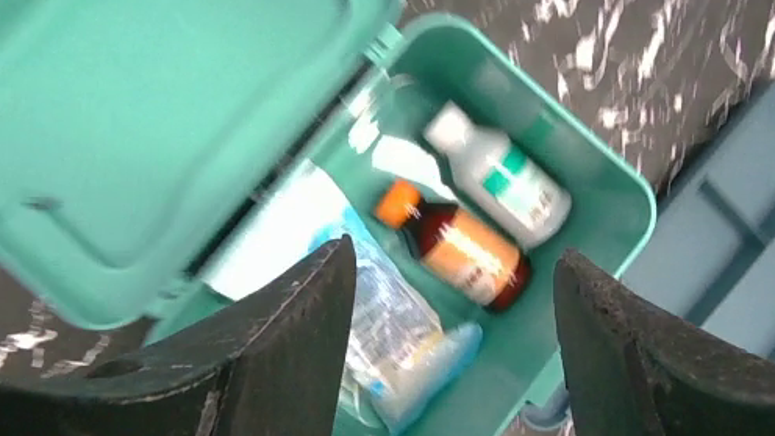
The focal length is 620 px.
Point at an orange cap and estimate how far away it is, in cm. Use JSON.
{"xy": [402, 197], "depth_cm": 37.0}
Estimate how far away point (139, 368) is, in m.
0.07
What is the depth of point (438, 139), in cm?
37.7
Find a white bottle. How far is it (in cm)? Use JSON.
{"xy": [507, 185], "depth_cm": 37.4}
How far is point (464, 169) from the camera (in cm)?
37.6
